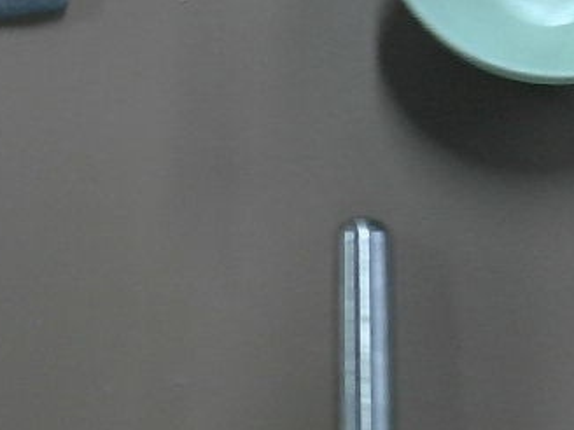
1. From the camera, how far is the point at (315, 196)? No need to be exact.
36cm
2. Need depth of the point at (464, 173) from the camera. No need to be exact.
35cm
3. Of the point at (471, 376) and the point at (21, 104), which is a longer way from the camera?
The point at (21, 104)
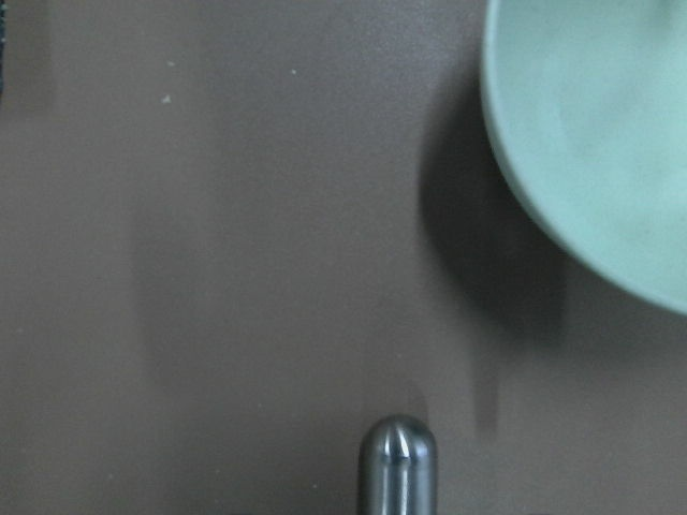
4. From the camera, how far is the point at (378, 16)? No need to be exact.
18cm
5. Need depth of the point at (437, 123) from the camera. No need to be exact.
18cm
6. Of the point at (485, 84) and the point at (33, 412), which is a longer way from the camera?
The point at (33, 412)
